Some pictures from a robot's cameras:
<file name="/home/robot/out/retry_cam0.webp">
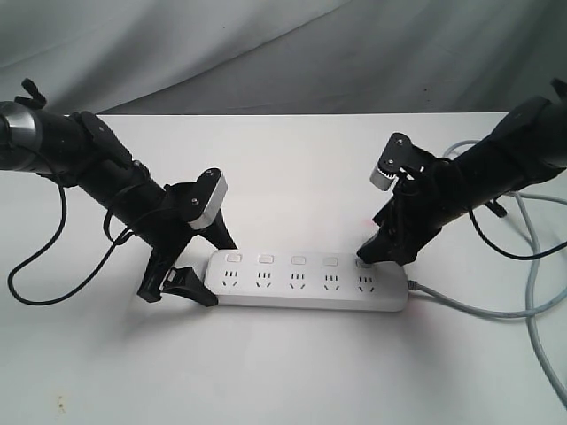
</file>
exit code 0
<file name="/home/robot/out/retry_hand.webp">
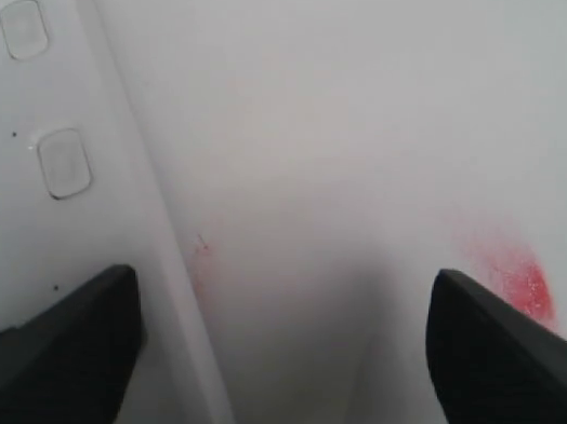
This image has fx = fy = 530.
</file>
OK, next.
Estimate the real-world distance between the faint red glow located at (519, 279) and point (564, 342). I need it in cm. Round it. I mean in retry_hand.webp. 6
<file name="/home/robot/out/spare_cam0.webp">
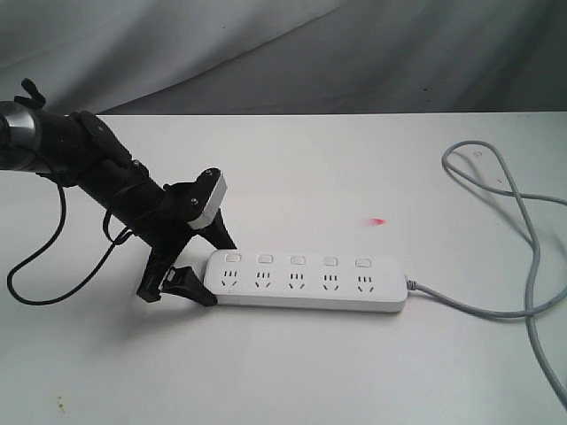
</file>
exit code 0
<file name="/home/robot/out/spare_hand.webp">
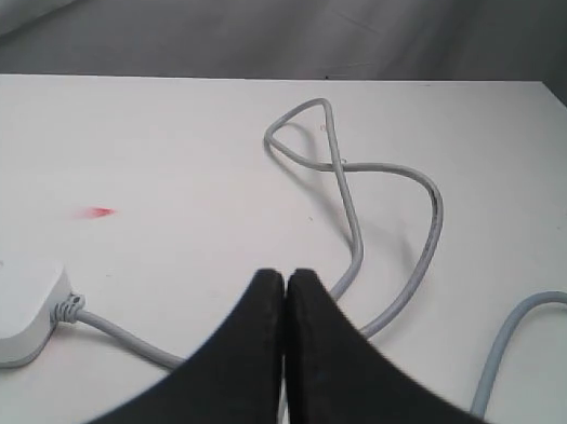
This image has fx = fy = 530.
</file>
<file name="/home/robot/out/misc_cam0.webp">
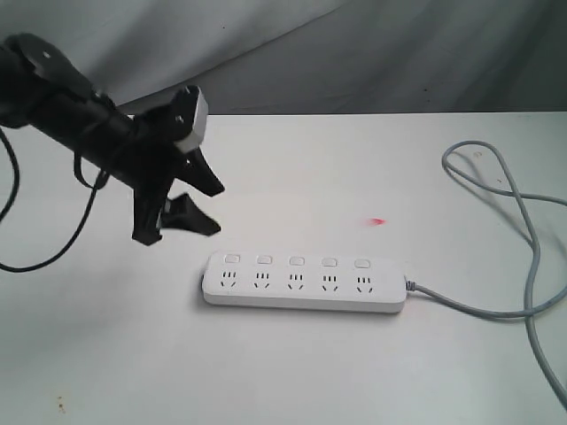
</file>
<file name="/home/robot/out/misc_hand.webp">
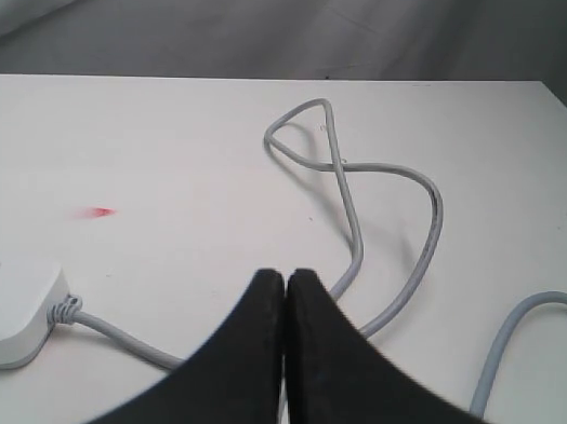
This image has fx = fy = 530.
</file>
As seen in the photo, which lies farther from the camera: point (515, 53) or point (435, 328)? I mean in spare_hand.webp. point (515, 53)
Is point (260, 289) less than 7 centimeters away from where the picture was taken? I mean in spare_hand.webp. no
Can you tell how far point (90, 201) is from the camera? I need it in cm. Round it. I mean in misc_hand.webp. 45
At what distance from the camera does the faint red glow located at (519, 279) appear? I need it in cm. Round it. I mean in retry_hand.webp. 15
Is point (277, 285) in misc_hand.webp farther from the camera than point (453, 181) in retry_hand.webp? no
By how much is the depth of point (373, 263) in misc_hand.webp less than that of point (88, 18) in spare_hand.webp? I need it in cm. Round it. 48
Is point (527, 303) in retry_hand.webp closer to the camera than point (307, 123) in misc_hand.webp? yes
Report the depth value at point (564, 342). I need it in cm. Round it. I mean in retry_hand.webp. 9
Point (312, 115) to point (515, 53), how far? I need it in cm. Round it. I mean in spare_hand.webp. 53
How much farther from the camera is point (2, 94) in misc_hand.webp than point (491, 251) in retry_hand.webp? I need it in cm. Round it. 47
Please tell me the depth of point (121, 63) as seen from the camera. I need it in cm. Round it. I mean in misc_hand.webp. 93
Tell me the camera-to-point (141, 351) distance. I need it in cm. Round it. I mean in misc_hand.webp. 33
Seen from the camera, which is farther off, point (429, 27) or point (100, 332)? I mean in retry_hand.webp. point (429, 27)
